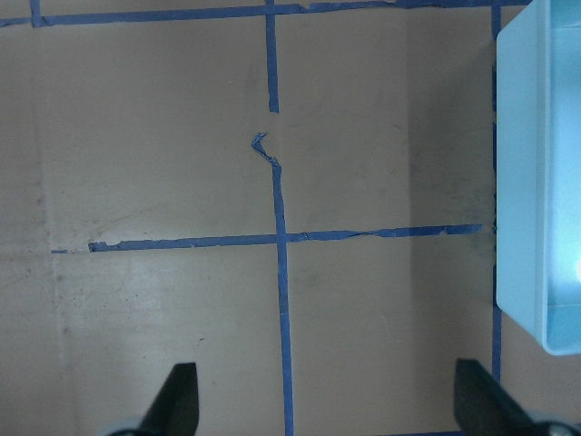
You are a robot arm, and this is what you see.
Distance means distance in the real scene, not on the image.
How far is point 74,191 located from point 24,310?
Approximately 148 mm
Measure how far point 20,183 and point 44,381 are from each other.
Approximately 225 mm
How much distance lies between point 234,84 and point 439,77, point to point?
Approximately 218 mm
